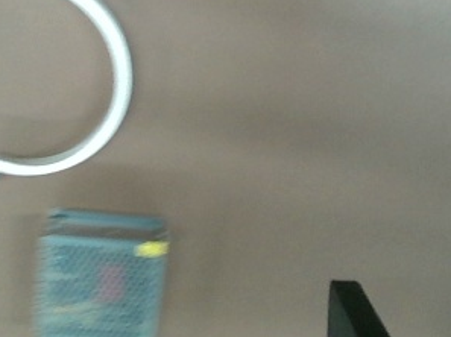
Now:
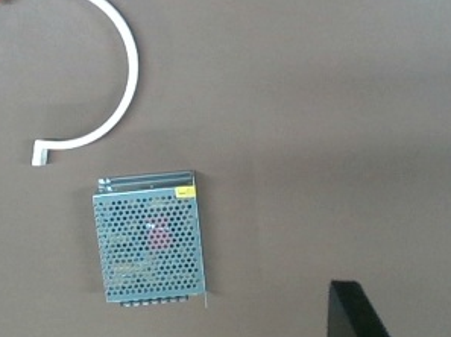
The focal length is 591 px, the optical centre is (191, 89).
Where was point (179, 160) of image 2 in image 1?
[148, 203]
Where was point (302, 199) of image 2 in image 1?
[272, 266]
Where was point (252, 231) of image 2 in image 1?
[210, 290]
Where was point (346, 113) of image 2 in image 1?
[342, 187]
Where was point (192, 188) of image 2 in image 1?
[160, 247]
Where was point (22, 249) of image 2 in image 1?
out of view
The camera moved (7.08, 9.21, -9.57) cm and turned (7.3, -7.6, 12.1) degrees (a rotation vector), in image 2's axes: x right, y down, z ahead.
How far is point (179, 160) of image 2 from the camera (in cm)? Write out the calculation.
Match in image 1: (148, 203)
Lens distortion: small
With the camera's turn undone = (148, 203) rotated by (-7.3, 7.6, -12.1) degrees = (260, 282)
Disparity in y = 282 - 160 = 122 px
Pixels from centre = 282 - 89 = 193 px
Depth = (focal length * move down - pixels from centre * move ahead) / disparity = (591 * 9.21 - 193 * (-9.57)) / 122 = (5443.11 - (-1847.01)) / 122 = 7290.12 / 122 = 59.8 cm
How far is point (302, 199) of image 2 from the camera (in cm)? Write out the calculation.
Match in image 1: (272, 266)
Lens distortion: small
With the camera's turn undone = (272, 266) rotated by (-7.3, 7.6, -12.1) degrees = (406, 327)
Disparity in y = 327 - 199 = 128 px
Pixels from centre = 327 - 89 = 238 px
Depth = (focal length * move down - pixels from centre * move ahead) / disparity = (591 * 9.21 - 238 * (-9.57)) / 128 = (5443.11 - (-2277.66)) / 128 = 7720.77 / 128 = 60.3 cm
